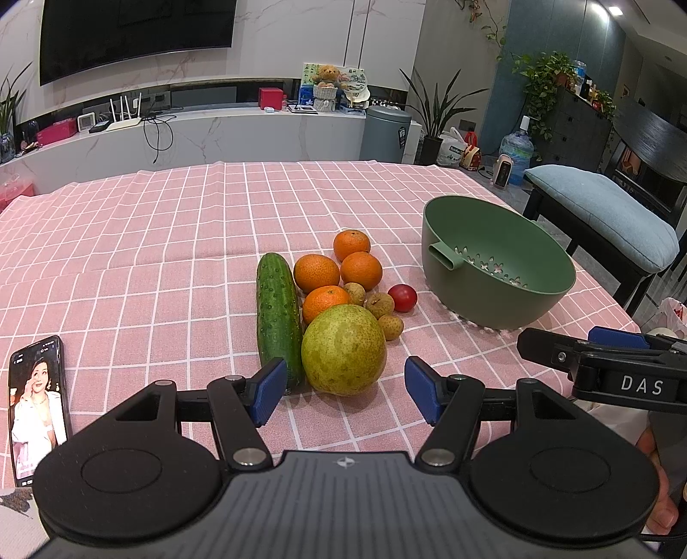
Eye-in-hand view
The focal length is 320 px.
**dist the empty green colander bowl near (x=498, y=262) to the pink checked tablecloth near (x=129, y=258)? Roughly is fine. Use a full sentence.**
distance from the empty green colander bowl near (x=498, y=262) to the pink checked tablecloth near (x=129, y=258) is roughly 19 inches

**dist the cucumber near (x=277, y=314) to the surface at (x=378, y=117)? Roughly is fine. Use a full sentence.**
distance from the cucumber near (x=277, y=314) to the surface at (x=378, y=117) is roughly 62 inches

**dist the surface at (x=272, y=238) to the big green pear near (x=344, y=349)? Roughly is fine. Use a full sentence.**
distance from the surface at (x=272, y=238) to the big green pear near (x=344, y=349) is roughly 9 inches

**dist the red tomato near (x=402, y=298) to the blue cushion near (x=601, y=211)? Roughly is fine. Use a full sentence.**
distance from the red tomato near (x=402, y=298) to the blue cushion near (x=601, y=211) is roughly 24 inches

